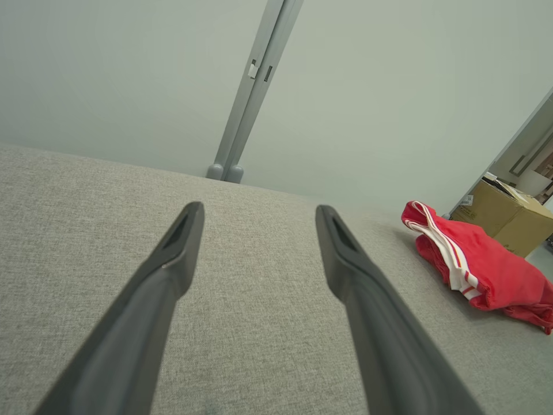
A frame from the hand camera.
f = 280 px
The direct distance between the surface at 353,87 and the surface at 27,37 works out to 680mm.
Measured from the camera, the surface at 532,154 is 3755mm away.
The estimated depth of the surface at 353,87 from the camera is 710mm.
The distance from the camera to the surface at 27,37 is 412mm.
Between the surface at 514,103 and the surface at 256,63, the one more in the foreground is the surface at 256,63.
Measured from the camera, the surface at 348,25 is 618mm away.
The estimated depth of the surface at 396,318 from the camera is 66mm.
